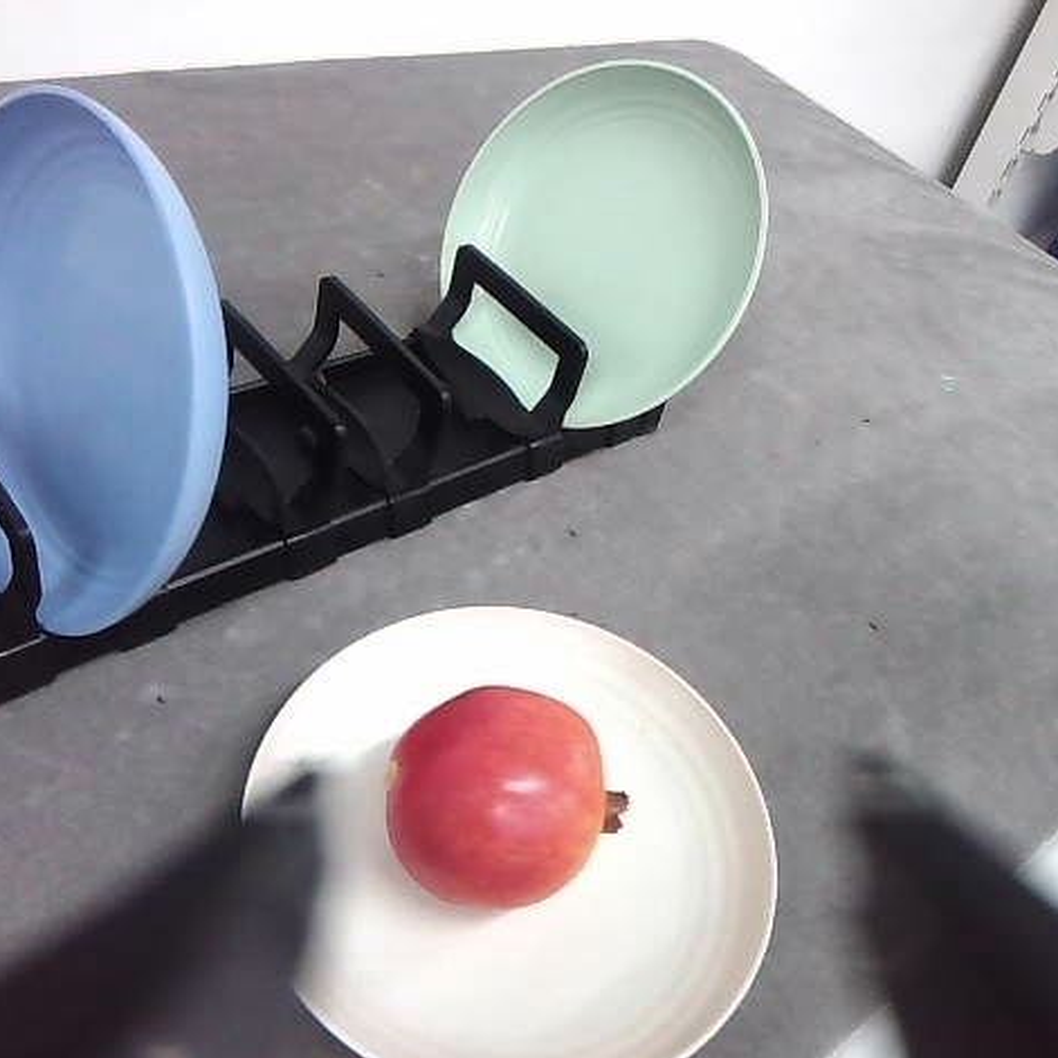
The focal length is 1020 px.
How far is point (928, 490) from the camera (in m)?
0.642
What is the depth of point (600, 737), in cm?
44.6
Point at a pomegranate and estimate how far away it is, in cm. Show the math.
Position in the image: (502, 807)
Edge pixels: (396, 851), (599, 746)
Apparent size = √((599 − 396)² + (851 − 746)²) = 229 px
True size ≈ 8.1 cm
Distance = focal length × true size / apparent size = 1020 × 8.1 / 229 = 36.1 cm
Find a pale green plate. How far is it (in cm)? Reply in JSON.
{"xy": [616, 192], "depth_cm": 58.5}
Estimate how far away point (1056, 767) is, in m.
0.506
